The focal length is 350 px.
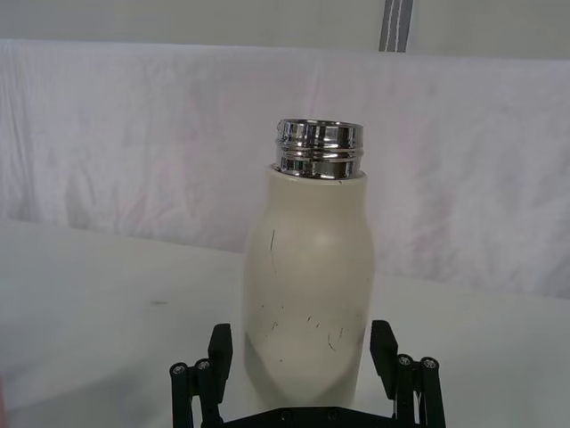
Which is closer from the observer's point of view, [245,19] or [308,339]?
[308,339]

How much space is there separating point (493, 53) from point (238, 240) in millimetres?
594

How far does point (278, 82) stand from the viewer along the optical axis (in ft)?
1.716

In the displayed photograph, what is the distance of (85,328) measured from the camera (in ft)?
1.177

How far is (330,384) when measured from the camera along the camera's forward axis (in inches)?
6.85

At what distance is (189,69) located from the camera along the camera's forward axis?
54.7 centimetres

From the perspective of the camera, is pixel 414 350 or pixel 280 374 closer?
pixel 280 374

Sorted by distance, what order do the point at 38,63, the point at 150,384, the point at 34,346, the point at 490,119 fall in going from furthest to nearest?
the point at 38,63, the point at 490,119, the point at 34,346, the point at 150,384

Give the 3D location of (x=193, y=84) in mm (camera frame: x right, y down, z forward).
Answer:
(-149, -214, 551)

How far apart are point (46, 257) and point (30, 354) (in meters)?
0.225

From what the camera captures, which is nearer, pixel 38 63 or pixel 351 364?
pixel 351 364

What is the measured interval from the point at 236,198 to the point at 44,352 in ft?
1.123

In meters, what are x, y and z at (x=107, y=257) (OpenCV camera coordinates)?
(-0.266, 0.055, 0.512)

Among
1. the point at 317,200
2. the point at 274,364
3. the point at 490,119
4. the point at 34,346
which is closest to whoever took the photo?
the point at 317,200

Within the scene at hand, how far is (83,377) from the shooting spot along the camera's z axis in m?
0.298

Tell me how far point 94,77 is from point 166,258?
33.4 centimetres

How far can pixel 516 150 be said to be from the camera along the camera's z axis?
49.0 cm

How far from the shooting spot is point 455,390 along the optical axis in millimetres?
309

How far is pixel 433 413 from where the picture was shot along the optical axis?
0.133 meters

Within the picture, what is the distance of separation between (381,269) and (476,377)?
262 mm

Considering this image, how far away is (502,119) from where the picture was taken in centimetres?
48.3

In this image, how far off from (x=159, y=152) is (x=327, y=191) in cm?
52.0

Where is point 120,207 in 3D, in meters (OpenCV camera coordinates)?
(-0.311, -0.023, 0.647)
